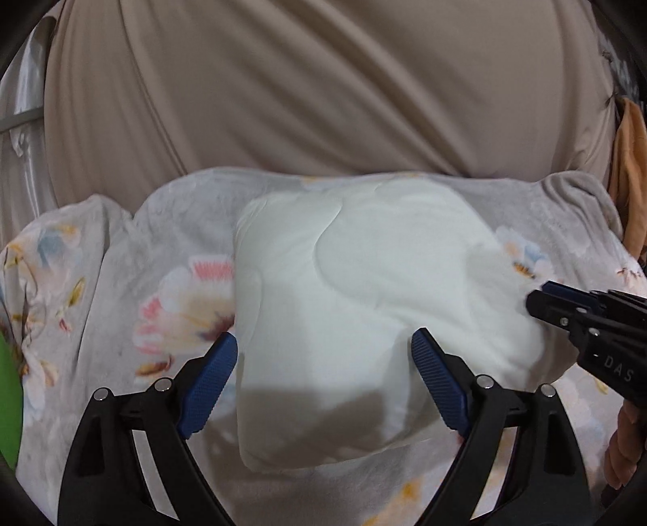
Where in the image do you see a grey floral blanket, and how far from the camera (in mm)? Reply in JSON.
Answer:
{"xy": [121, 283], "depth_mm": 298}

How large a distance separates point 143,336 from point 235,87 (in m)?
0.401

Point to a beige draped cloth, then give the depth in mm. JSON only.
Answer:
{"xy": [323, 81], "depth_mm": 324}

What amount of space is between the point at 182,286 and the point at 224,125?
0.288 meters

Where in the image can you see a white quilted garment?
[356, 307]

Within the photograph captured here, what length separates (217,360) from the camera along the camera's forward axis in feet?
0.288

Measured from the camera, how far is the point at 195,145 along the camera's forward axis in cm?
38.8

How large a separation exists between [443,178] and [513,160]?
21.9 centimetres

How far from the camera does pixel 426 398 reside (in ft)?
0.350

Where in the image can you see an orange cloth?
(626, 170)

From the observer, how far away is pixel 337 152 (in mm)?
419

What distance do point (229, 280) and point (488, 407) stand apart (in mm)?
298

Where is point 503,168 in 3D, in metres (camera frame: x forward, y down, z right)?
(0.440, -0.226, 0.427)

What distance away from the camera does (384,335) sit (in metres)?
0.122

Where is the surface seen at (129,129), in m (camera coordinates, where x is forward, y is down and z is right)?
(0.329, -0.270, -0.389)

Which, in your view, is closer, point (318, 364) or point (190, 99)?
point (318, 364)

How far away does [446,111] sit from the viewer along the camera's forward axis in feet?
1.173

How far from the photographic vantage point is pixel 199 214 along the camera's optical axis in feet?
1.214

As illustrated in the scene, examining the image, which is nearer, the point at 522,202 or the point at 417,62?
the point at 417,62

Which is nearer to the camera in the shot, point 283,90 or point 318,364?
point 318,364

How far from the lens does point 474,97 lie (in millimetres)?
327
